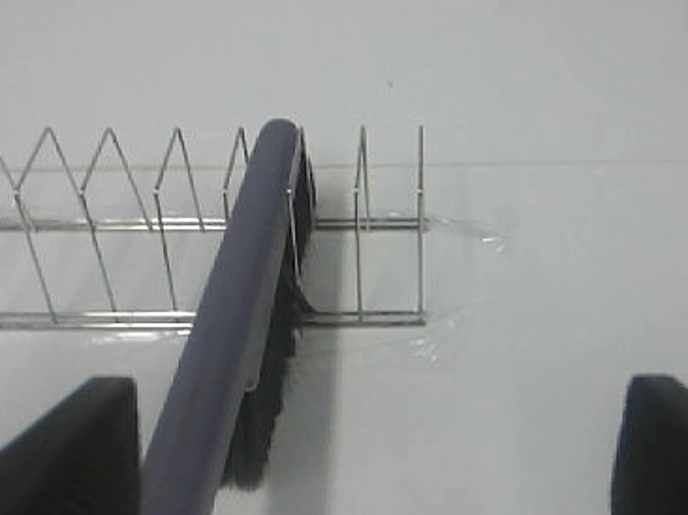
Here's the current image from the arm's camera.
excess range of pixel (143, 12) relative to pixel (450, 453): 0.292 meters
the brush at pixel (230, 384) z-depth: 0.393 meters
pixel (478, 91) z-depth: 0.715 meters
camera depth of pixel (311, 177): 0.620 meters
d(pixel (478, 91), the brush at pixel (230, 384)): 0.398 meters
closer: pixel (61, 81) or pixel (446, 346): pixel (446, 346)
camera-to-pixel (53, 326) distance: 0.573 meters
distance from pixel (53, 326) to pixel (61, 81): 0.245 meters
